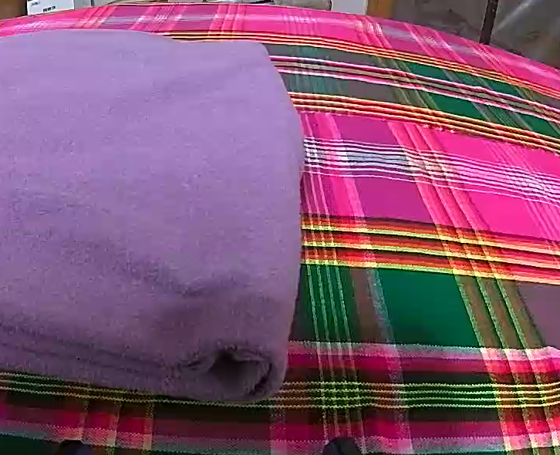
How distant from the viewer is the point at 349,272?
0.573ft

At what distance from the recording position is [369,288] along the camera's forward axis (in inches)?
6.68

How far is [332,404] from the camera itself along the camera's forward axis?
132 millimetres

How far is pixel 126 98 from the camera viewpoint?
187 mm

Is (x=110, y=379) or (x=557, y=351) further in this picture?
(x=557, y=351)

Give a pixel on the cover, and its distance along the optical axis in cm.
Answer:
[559,323], 16.8 cm

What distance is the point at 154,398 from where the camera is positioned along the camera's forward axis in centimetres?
12.6

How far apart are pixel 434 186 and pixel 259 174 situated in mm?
113

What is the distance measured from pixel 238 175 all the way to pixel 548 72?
0.499 m

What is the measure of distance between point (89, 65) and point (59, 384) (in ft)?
0.519

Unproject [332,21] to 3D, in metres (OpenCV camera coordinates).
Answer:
(0.059, -0.215, 0.459)

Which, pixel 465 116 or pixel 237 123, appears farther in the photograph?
pixel 465 116

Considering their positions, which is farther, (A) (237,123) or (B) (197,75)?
(B) (197,75)

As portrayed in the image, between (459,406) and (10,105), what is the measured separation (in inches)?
8.01

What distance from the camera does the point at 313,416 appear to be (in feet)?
0.420

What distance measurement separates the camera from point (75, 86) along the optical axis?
0.192 metres

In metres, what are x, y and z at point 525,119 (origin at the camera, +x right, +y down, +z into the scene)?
(0.193, -0.092, 0.332)

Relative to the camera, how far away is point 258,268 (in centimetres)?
12.0
